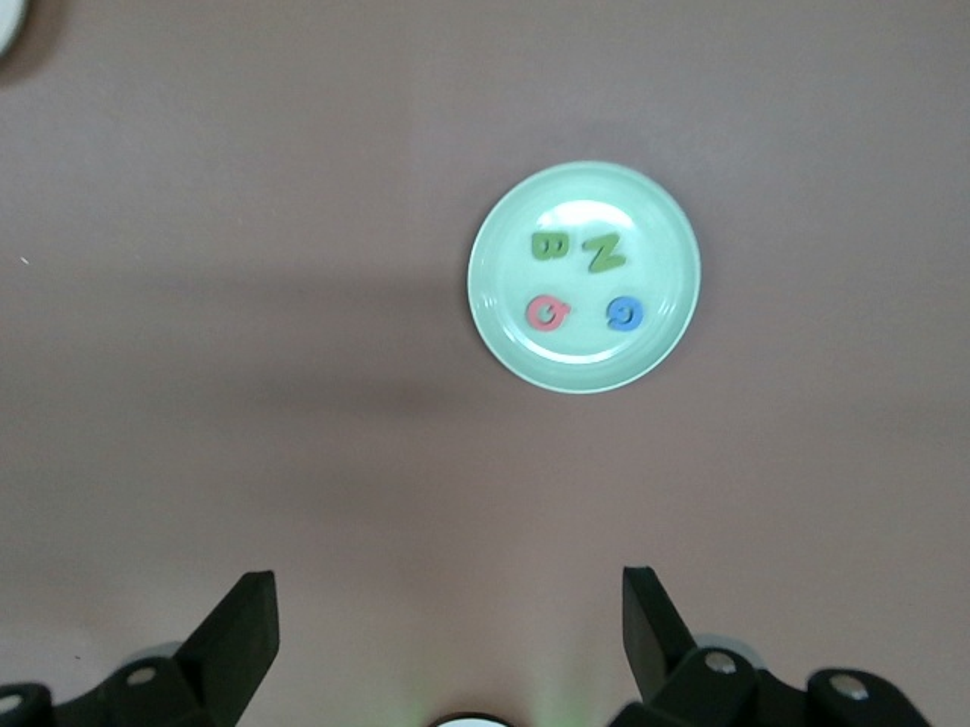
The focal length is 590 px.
Operator: Horizontal and vertical move so the jaws point at the mint green plate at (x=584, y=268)? Use millimetres. Just the number. Positive means right and down.
Robot: [99, -104]
Operator: What's the forward offset of the mint green plate from the fingertips along the tool axis? Use millimetres. Just the number.
Robot: 370
